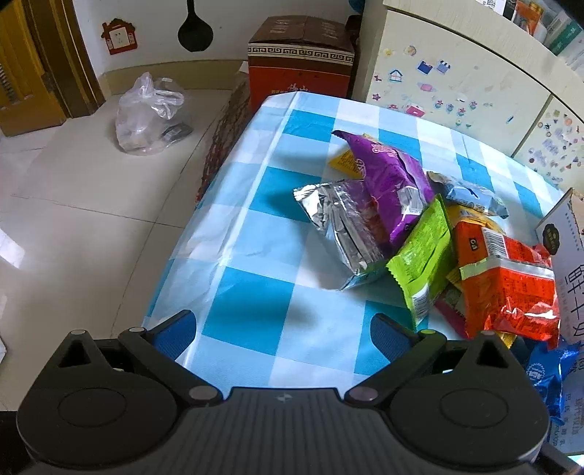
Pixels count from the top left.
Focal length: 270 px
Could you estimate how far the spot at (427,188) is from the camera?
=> Close to 19.6 cm.
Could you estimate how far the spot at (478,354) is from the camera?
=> Close to 6.7 cm.
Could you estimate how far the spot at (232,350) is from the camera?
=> Close to 17.6 cm.
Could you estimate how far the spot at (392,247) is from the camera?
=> Close to 17.0 cm.
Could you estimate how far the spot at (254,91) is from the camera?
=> Close to 50.4 cm.
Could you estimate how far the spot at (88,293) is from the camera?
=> Close to 47.4 cm.
